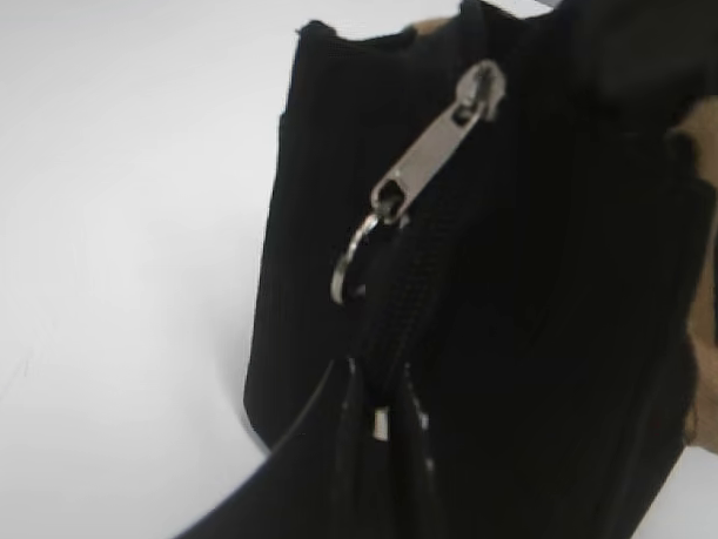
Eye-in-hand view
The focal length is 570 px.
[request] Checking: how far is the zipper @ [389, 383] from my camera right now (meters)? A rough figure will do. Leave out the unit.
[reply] 0.11
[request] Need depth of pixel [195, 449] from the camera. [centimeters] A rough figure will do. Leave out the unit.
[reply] 24
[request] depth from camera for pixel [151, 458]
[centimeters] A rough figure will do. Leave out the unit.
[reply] 24
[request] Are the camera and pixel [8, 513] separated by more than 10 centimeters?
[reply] Yes
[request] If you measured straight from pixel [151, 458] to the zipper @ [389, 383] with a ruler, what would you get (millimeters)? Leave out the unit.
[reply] 167
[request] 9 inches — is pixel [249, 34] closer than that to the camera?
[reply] No
